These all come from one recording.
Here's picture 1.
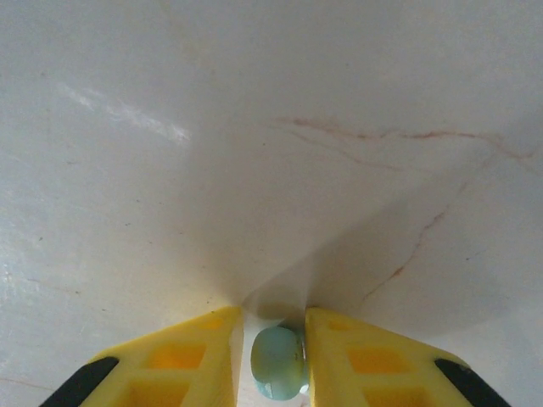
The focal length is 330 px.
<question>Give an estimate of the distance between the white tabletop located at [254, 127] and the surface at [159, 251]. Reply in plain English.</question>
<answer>Approximately 40mm.</answer>
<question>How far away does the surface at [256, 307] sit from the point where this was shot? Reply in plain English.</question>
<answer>Depth: 89mm.</answer>
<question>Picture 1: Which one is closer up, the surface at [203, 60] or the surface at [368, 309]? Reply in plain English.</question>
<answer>That's the surface at [203, 60].</answer>
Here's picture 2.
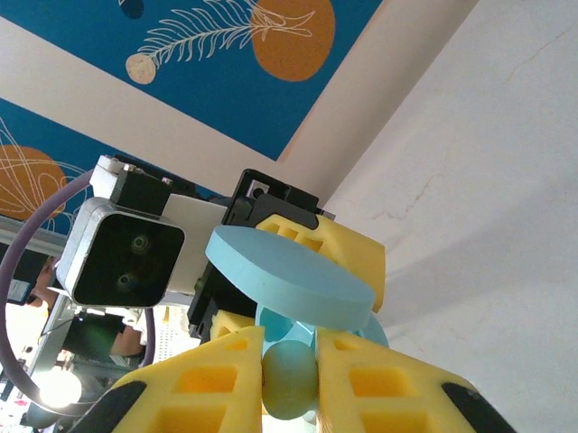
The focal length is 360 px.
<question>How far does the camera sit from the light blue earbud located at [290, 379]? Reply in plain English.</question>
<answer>Maybe 81mm.</answer>
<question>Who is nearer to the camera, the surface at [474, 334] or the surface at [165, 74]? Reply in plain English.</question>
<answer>Going with the surface at [474, 334].</answer>
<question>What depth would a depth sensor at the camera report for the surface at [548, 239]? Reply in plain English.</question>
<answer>The surface at [548, 239] sits about 388mm away.</answer>
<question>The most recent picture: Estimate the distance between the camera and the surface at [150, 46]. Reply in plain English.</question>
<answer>The camera is 592mm from the surface at [150, 46].</answer>
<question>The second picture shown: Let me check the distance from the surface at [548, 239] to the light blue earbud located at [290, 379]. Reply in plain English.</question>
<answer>roughly 421mm</answer>
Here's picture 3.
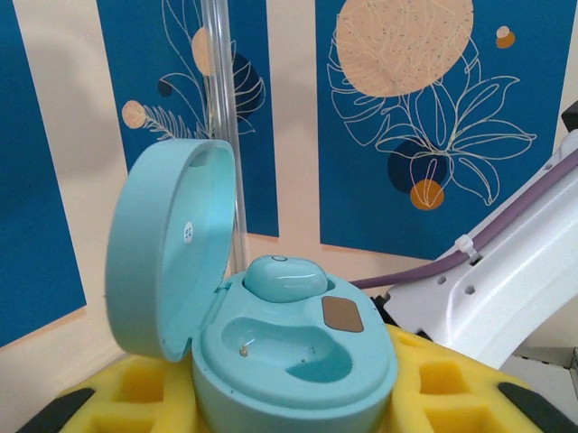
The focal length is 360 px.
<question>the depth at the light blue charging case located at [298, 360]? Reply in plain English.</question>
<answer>Maybe 75mm.</answer>
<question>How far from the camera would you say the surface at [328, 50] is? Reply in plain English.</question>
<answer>Roughly 702mm from the viewpoint.</answer>
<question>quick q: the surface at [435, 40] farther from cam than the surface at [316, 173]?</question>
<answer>Nope</answer>
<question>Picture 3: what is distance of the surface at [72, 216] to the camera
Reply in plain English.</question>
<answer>Close to 567mm.</answer>
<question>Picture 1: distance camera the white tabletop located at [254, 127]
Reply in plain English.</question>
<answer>60mm, roughly.</answer>
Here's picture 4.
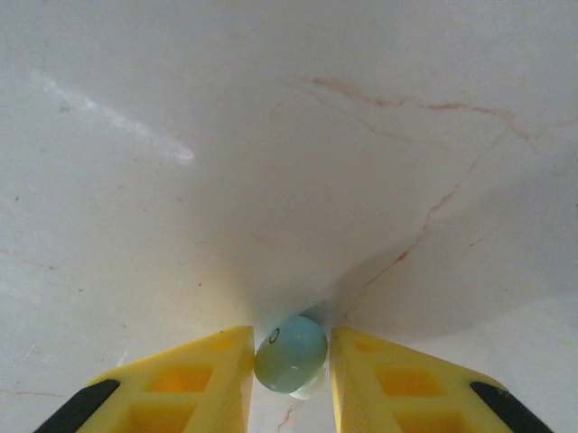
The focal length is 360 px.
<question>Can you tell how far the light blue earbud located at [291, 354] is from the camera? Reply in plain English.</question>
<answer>Roughly 85mm.</answer>
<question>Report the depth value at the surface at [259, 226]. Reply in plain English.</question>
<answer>I'd say 79mm.</answer>
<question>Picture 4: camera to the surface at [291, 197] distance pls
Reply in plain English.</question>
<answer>The depth is 74mm.</answer>
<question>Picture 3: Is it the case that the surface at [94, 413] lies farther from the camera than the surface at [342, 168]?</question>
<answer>Nope</answer>
